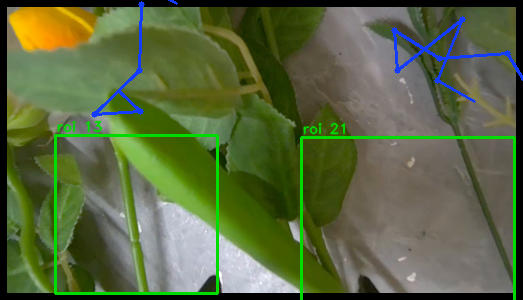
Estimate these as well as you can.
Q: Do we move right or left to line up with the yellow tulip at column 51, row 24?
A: left
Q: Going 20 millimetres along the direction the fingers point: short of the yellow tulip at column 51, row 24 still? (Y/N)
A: Y
